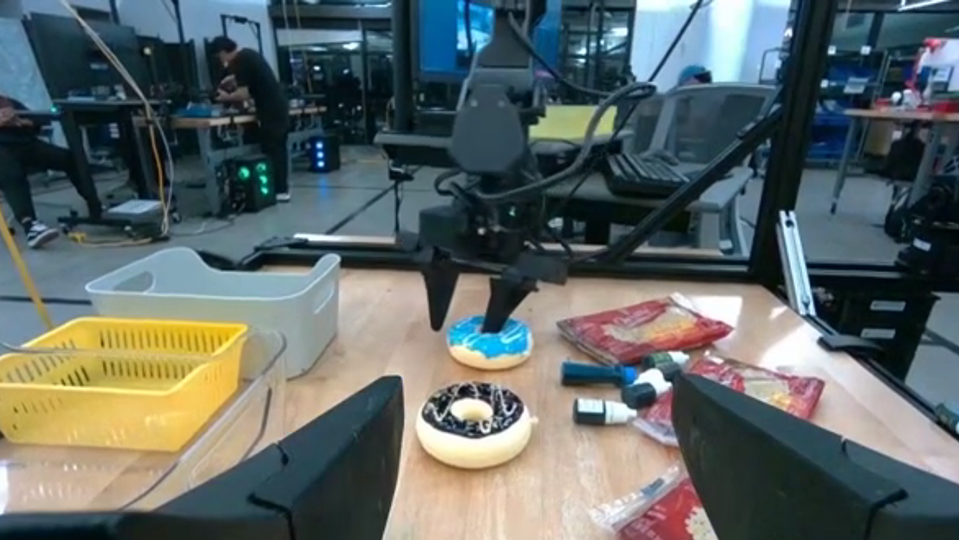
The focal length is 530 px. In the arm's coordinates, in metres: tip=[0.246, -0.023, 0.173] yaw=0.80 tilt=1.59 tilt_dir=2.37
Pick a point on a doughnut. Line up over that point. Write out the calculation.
Doughnut: at (473, 416)
Where the gripper would land: below the image
Gap right in the image ≈ -0.016 m
Gap up in the image ≈ 0.249 m
Image right, in the arm's axes = (cos(yaw), sin(yaw)) = (cos(0.80), sin(0.80)) = (0.697, 0.717)
Image up, in the arm's axes = (-sin(yaw), cos(yaw)) = (-0.717, 0.697)
Move = gap right * image right + gap up * image up = -0.016 * (0.697, 0.717) + 0.249 * (-0.717, 0.697) = (-0.190, 0.162) m
Goal = tip + move = (0.246, -0.023) + (-0.190, 0.162) = (0.056, 0.139) m
Length of the move = sqrt((-0.190)^2 + 0.162^2) = 0.250 m
Lined up before moving (within 0.02 m)? 0.250 >= 0.02, so no
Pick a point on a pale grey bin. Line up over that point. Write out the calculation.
Pale grey bin: at (292, 311)
Where the gripper would land: below the image
Gap right in the image ≈ -0.178 m
Gap up in the image ≈ 0.334 m
Image right, in the arm's axes = (cos(yaw), sin(yaw)) = (cos(0.80), sin(0.80)) = (0.697, 0.717)
Image up, in the arm's axes = (-sin(yaw), cos(yaw)) = (-0.717, 0.697)
Move = gap right * image right + gap up * image up = -0.178 * (0.697, 0.717) + 0.334 * (-0.717, 0.697) = (-0.364, 0.105) m
Goal = tip + move = (0.246, -0.023) + (-0.364, 0.105) = (-0.118, 0.082) m
Length of the move = sqrt((-0.364)^2 + 0.105^2) = 0.379 m
Lined up before moving (within 0.02 m)? 0.379 >= 0.02, so no
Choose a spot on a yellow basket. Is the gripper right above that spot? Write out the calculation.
Yellow basket: at (110, 400)
Where the gripper would land: below the image
Gap right in the image ≈ -0.262 m
Gap up in the image ≈ 0.215 m
Image right, in the arm's axes = (cos(yaw), sin(yaw)) = (cos(0.80), sin(0.80)) = (0.697, 0.717)
Image up, in the arm's axes = (-sin(yaw), cos(yaw)) = (-0.717, 0.697)
Move = gap right * image right + gap up * image up = -0.262 * (0.697, 0.717) + 0.215 * (-0.717, 0.697) = (-0.337, -0.038) m
Goal = tip + move = (0.246, -0.023) + (-0.337, -0.038) = (-0.091, -0.061) m
Length of the move = sqrt((-0.337)^2 + (-0.038)^2) = 0.339 m
Lined up (within 0.02 m)? 0.339 >= 0.02, so no
